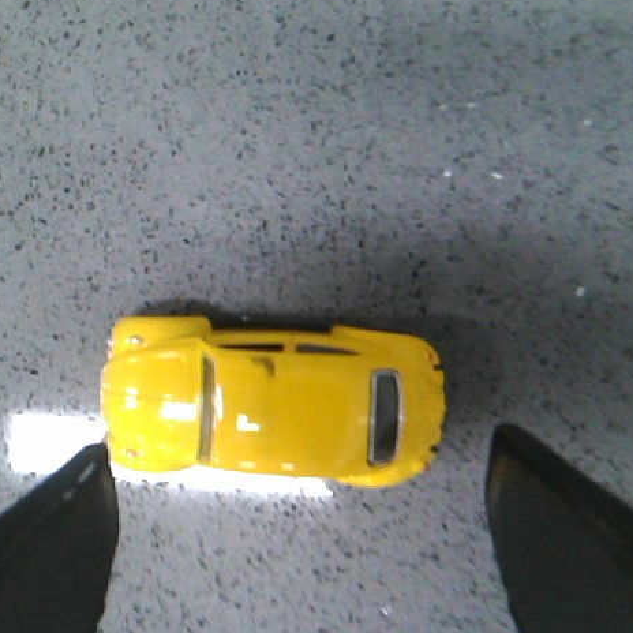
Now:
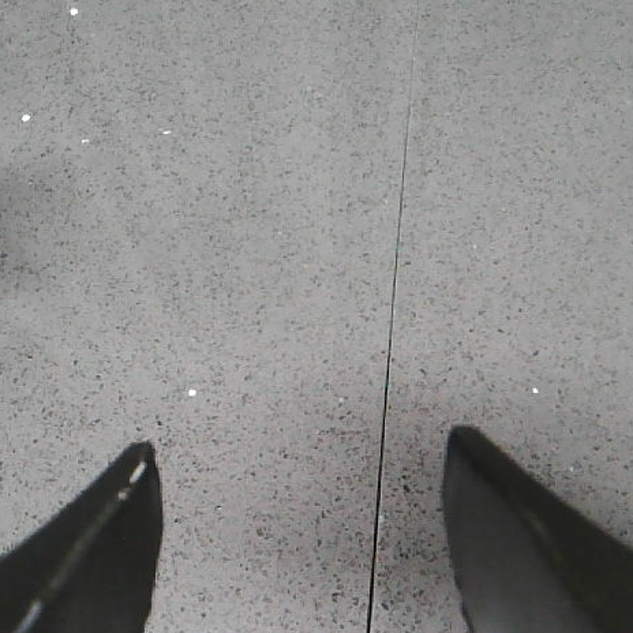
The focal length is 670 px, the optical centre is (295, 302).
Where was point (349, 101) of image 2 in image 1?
out of view
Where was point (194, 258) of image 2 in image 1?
[290, 172]
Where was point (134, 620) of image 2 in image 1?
on the gripper
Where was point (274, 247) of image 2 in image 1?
[437, 141]
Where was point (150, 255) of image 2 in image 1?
[209, 170]
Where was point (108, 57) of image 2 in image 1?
out of view
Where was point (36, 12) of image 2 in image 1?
out of view
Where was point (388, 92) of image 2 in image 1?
out of view
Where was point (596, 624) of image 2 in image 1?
on the gripper
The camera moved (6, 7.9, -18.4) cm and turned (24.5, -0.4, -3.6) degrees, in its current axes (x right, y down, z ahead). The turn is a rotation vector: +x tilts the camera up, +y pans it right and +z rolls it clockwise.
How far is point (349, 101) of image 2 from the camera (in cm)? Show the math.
In image 1: out of view, so can't triangulate
Depth by eye ≈ 44.6 cm
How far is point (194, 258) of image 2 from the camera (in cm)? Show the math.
In image 1: (290, 172)
Lens distortion: small
Without the rotation = (290, 172) rotated by (-24.5, 0.4, 3.6) degrees = (294, 463)
Disparity in y = 463 - 258 = 205 px
Pixels from centre = 463 - 302 = 161 px
Depth = (focal length · move down - pixels from centre · move ahead) / disparity = (670 · 7.9 - 161 · (-18.4)) / 205 = (5293 - (-2962.4)) / 205 = 8255.4 / 205 = 40.3 cm
